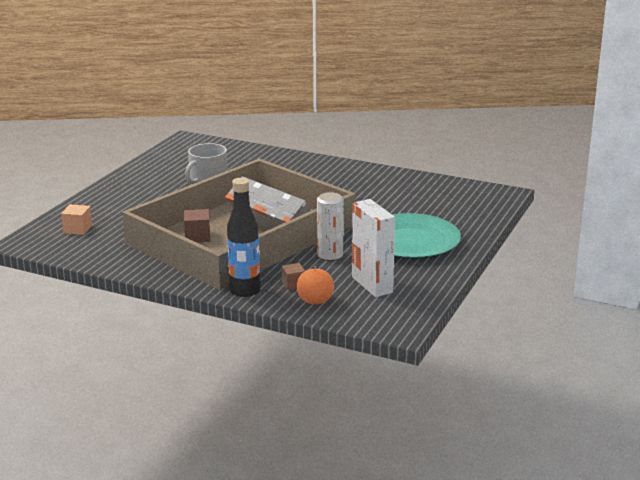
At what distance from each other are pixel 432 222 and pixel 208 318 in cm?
106.3

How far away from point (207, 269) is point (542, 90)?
3051 millimetres

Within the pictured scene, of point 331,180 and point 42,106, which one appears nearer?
point 331,180

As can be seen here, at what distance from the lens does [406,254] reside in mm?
2232

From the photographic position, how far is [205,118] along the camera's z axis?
475.3cm

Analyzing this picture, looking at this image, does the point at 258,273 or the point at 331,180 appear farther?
the point at 331,180

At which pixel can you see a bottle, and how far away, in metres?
(243, 243), 2.046 metres

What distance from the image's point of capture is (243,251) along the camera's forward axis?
2053mm

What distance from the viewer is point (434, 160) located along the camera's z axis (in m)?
4.30

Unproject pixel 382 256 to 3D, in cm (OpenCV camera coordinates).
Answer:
(11.9, 3.1, 205.9)

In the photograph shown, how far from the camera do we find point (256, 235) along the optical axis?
205.7cm

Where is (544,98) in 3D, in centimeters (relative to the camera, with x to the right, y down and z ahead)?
(100.4, -63.3, 485.1)

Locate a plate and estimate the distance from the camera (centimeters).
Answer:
[423,235], 232.4 centimeters

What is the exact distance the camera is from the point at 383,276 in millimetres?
2080

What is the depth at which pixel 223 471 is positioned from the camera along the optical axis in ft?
8.44

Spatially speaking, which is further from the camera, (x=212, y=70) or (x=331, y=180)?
(x=212, y=70)

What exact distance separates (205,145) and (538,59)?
100.49 inches

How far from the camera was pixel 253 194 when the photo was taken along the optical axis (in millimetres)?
2347

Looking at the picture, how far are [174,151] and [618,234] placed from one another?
4.318ft
